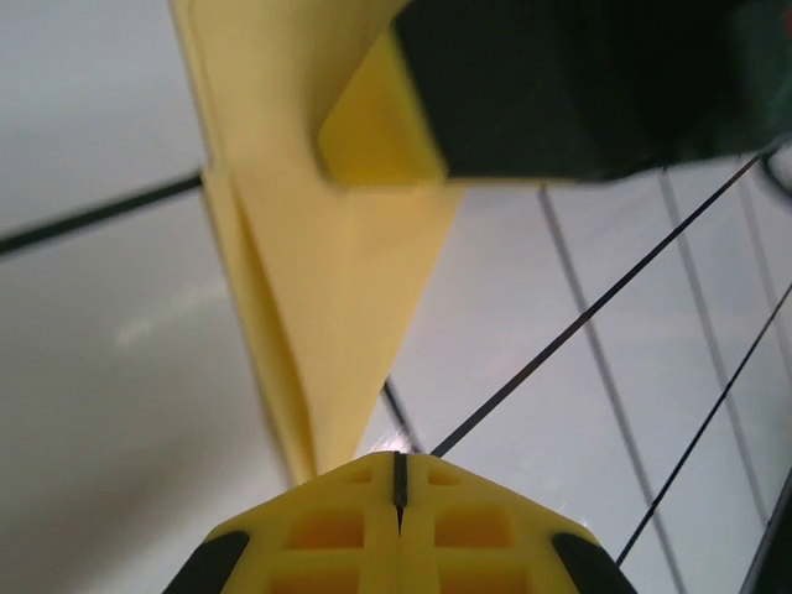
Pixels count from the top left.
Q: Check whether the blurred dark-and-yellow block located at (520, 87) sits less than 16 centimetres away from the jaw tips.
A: yes
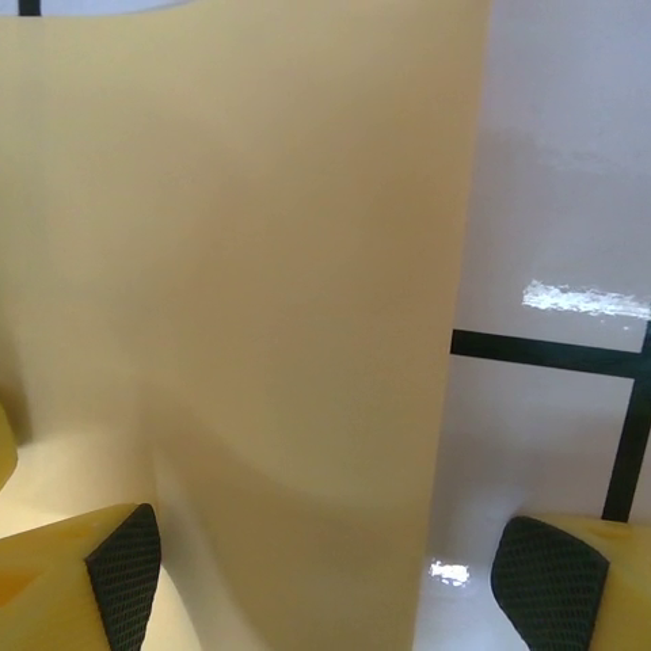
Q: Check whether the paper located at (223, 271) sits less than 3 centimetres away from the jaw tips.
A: no
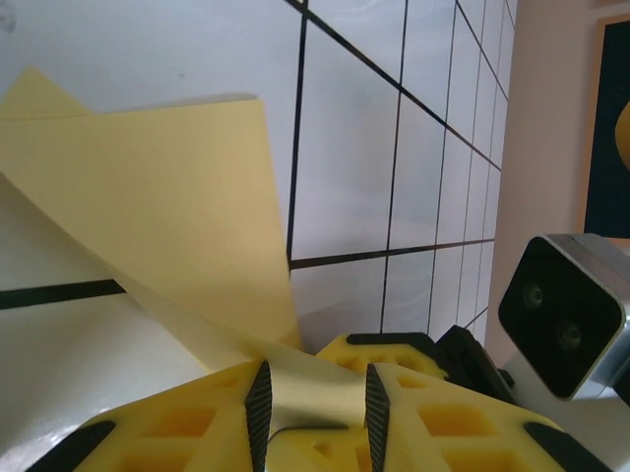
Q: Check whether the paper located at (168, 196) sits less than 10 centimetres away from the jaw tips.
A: yes
